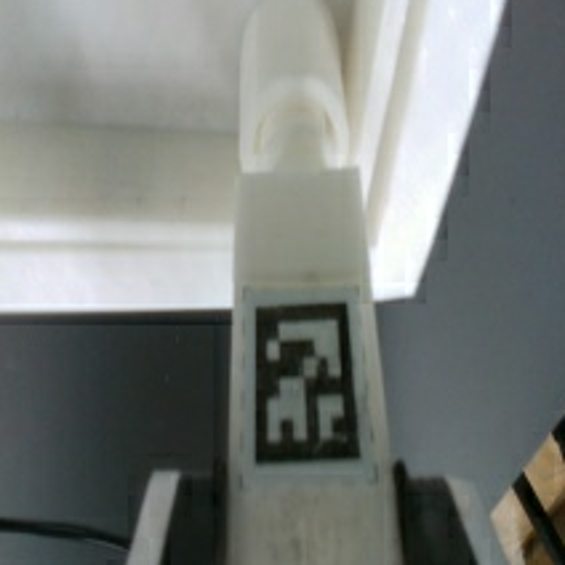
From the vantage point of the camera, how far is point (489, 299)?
21.8 centimetres

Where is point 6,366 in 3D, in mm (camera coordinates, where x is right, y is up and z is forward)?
(-146, -25, 223)

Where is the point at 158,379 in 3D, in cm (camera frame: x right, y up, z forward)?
(-7.0, -3.1, 23.8)

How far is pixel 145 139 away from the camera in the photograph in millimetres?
152

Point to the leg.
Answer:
[305, 278]

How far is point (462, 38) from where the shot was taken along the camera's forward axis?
112 mm

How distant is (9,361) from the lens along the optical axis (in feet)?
0.72

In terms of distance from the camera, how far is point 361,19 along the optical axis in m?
0.12

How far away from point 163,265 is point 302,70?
0.238 feet

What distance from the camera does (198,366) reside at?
0.23 meters

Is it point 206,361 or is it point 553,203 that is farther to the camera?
point 206,361

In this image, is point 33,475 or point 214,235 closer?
point 214,235

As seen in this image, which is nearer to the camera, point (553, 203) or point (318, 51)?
point (318, 51)

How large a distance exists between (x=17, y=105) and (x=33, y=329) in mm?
85

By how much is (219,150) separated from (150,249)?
0.03 metres

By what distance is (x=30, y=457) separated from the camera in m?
0.27

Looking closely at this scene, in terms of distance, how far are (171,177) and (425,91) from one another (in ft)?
0.28

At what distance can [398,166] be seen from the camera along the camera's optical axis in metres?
0.13
